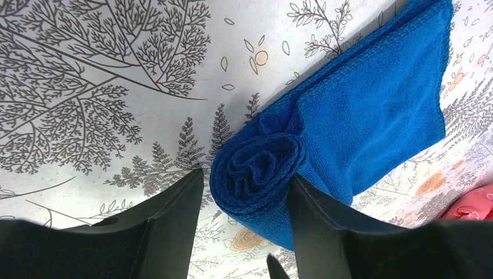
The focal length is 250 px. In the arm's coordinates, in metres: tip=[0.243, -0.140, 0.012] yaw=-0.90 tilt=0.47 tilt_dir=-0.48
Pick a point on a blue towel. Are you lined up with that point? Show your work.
Blue towel: at (358, 119)
Spot straight below the gripper: (243, 174)
Gap right in the picture ≈ 0.080 m
Gap up in the picture ≈ 0.019 m
Picture right, in the arm's axes = (cos(yaw), sin(yaw)) = (cos(-0.90), sin(-0.90)) = (0.622, -0.783)
Picture up, in the arm's axes = (-sin(yaw), cos(yaw)) = (0.783, 0.622)
Move = gap right × picture right + gap up × picture up = 0.080 × (0.622, -0.783) + 0.019 × (0.783, 0.622) = (0.065, -0.051) m
Goal = tip + move = (0.243, -0.140) + (0.065, -0.051) = (0.308, -0.191) m
Length of the move = √(0.065² + (-0.051)²) = 0.083 m
Lined up (within 0.02 m)? 0.083 ≥ 0.02, so no
